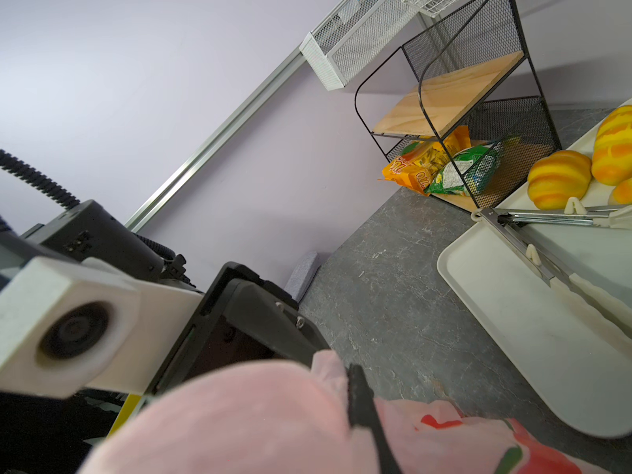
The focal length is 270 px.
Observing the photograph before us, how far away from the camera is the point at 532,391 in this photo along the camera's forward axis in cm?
24.2

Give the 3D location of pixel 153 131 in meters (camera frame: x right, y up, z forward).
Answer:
(-0.356, 0.221, 0.629)

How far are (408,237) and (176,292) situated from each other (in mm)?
468

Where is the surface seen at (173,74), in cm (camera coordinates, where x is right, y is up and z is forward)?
(-30.0, 32.7, 59.3)

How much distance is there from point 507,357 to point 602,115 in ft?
1.302

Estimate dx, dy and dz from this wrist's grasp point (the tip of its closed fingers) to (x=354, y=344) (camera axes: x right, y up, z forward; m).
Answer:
(0.061, -0.125, 0.363)

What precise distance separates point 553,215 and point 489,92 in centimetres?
17.5

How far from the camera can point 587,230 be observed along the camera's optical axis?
0.926ft

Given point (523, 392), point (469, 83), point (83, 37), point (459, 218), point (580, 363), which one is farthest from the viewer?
point (83, 37)

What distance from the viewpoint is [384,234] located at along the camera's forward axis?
60.6cm

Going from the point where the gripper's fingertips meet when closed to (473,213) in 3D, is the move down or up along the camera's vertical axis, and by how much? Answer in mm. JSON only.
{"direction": "up", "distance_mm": 82}

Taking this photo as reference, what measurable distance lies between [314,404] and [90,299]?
7.8cm

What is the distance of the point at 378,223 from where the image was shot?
0.656 m

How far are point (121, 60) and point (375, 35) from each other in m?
0.515

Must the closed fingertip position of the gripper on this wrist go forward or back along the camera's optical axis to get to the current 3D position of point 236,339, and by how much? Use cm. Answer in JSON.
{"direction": "forward", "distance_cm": 5.5}

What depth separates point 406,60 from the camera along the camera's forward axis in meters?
0.613

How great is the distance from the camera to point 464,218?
0.450 meters

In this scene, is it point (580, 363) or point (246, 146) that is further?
point (246, 146)

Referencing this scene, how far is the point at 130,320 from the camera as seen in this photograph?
10.9 centimetres

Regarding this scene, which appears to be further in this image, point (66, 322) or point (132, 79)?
point (132, 79)

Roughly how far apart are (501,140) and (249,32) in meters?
0.548

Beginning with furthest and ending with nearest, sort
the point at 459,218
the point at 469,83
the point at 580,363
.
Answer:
the point at 459,218 > the point at 469,83 > the point at 580,363

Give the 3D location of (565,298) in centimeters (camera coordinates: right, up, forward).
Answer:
(25.1, -5.8, 24.3)

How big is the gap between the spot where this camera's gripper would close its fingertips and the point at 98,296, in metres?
0.085

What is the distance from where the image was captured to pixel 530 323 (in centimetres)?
27.4

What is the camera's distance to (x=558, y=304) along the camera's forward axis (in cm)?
26.3
